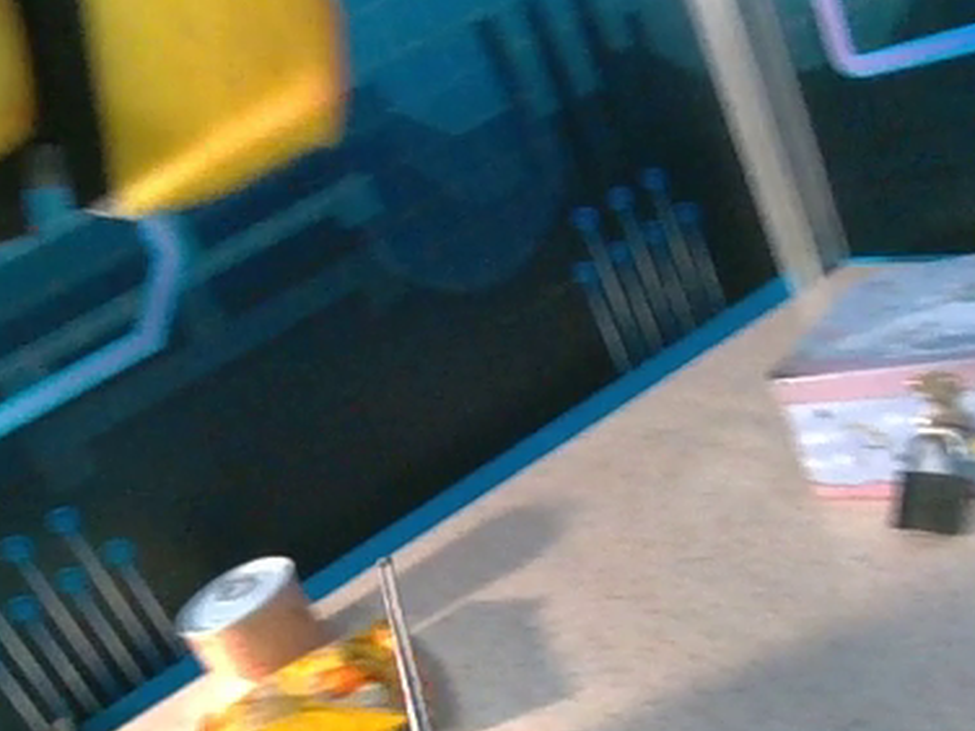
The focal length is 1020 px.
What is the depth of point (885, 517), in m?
0.507
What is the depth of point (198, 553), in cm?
75.5
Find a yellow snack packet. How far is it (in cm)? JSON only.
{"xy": [317, 719], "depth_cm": 49.4}
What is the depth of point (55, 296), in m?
0.683
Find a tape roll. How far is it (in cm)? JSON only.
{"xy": [250, 623], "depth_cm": 59.1}
